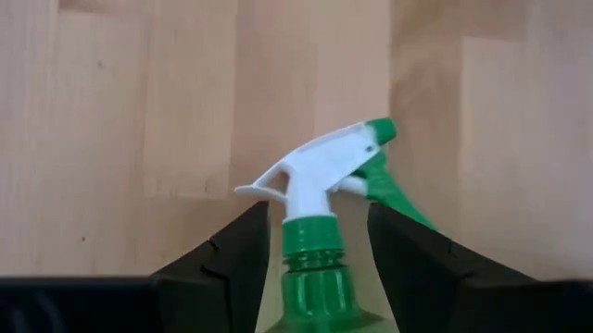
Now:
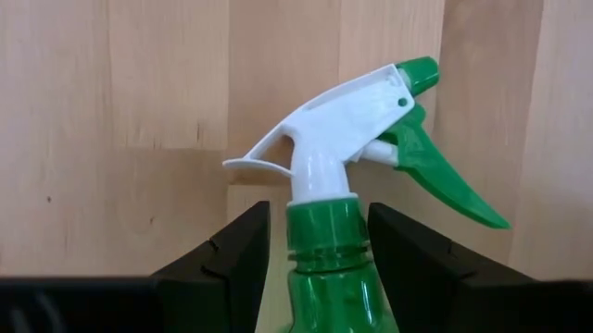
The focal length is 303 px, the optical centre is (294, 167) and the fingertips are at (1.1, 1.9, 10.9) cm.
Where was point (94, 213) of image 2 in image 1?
[118, 249]
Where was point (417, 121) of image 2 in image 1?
[380, 163]
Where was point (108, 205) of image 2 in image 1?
[130, 243]
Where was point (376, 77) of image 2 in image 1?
[350, 131]
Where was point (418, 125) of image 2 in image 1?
[381, 165]
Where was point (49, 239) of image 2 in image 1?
[78, 272]
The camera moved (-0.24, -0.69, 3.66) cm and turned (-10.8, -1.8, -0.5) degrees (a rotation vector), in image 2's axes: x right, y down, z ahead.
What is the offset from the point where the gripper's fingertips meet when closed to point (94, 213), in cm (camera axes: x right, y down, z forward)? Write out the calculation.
Match in image 1: (118, 249)
Lens distortion: small
With the camera's turn undone = (118, 249) rotated by (10.8, 1.8, 0.5) degrees = (135, 188)
Shift in x = 135 - 94 = 41 px
Pixels from centre = 135 - 294 = -159 px
Depth = (focal length * move right - pixels from centre * move ahead) / shift = (303 * (-0.24) - (-159) * 3.66) / 41 = (-72.72 - (-581.94)) / 41 = 509.22 / 41 = 12.4 cm
Right of the camera = (x - centre x) * depth / focal length = (94 - 294) * 12.4 / 303 = -8.2 cm
Down from the camera = (y - centre y) * depth / focal length = (213 - 167) * 12.4 / 303 = 1.9 cm
Offset = (right, down, depth) - fingertips = (-8.2, 1.9, 12.4) - (1.1, 1.9, 10.9) = (-9.3, 0.0, 1.5) cm
Would closing now pinch that exact spot? no
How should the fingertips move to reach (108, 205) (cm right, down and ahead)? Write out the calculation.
Match in image 1: (130, 243)
Lens distortion: small
With the camera's turn undone = (130, 243) rotated by (10.8, 1.8, 0.5) degrees = (146, 182)
Shift in x = 146 - 108 = 38 px
Pixels from centre = 146 - 294 = -148 px
Depth = (focal length * move right - pixels from centre * move ahead) / shift = (303 * (-0.24) - (-148) * 3.66) / 38 = (-72.72 - (-541.68)) / 38 = 468.96 / 38 = 12.3 cm
Right of the camera = (x - centre x) * depth / focal length = (108 - 294) * 12.3 / 303 = -7.6 cm
Down from the camera = (y - centre y) * depth / focal length = (205 - 167) * 12.3 / 303 = 1.5 cm
Offset = (right, down, depth) - fingertips = (-7.6, 1.5, 12.3) - (1.1, 1.9, 10.9) = (-8.7, -0.4, 1.4) cm
Would closing now pinch that exact spot? no
